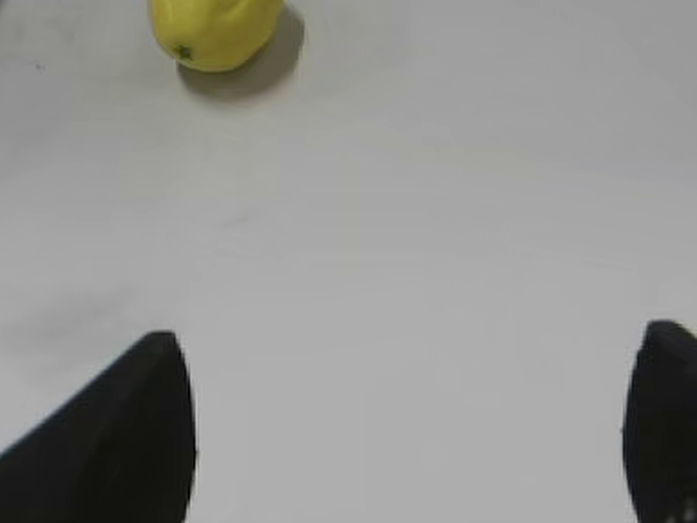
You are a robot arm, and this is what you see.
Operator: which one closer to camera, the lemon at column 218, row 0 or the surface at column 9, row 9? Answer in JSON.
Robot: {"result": "lemon at column 218, row 0"}
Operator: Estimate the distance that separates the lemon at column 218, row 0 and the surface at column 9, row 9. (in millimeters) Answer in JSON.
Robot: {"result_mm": 137}
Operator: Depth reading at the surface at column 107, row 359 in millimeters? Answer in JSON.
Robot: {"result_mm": 353}
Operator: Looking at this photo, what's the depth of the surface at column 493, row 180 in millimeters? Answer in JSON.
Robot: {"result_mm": 387}
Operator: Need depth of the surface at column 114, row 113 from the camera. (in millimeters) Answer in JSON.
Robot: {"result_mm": 423}
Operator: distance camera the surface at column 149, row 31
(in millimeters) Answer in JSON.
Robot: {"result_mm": 452}
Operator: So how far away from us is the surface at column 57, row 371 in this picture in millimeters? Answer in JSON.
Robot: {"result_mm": 352}
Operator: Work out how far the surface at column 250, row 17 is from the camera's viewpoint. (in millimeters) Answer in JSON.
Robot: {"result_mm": 402}
